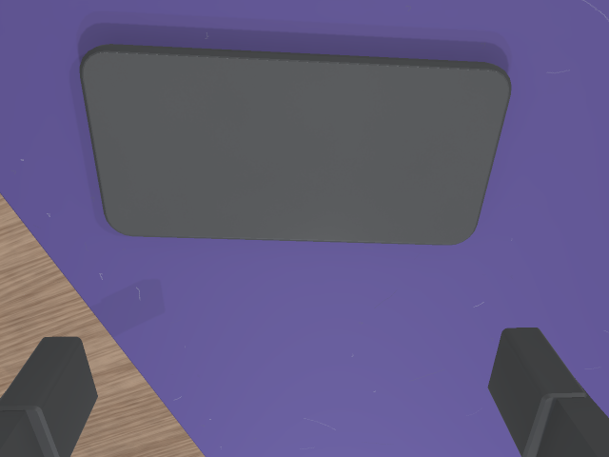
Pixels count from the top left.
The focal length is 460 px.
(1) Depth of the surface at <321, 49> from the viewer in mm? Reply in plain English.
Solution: That's 171 millimeters.
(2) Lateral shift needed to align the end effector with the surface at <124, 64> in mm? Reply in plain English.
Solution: Maybe 58 millimeters to the left.
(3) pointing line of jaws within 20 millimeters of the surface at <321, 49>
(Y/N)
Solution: N
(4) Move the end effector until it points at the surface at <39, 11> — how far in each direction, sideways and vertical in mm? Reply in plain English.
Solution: Needs 87 millimeters to the left and 64 millimeters up to point at the surface at <39, 11>.
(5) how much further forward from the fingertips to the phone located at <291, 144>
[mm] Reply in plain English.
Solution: Approx. 98 millimeters.
